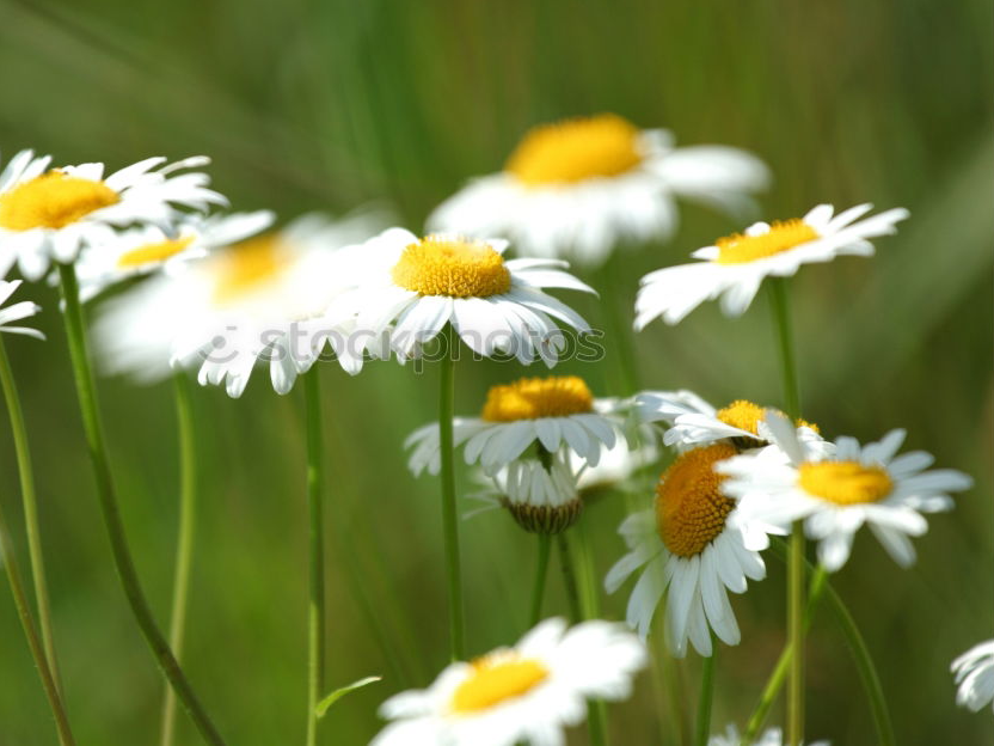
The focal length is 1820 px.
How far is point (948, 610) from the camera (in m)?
0.23
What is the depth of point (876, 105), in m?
0.26
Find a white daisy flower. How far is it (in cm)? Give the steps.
Pixel: (597, 188)
Edge pixels: (433, 214), (765, 166)
Apparent size = sqrt((765 - 433)^2 + (214 - 166)^2) = 335 px
True size ≈ 4.5 cm
Depth = focal length * true size / apparent size = 1820 * 4.5 / 335 = 24.4 cm
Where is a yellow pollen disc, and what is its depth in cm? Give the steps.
Pixel: (576, 151)
Edge pixels: (505, 164), (637, 140)
Apparent size = sqrt((637 - 505)^2 + (164 - 140)^2) = 134 px
True size ≈ 1.9 cm
Depth = focal length * true size / apparent size = 1820 * 1.9 / 134 = 25.8 cm
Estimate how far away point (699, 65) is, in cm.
28.4
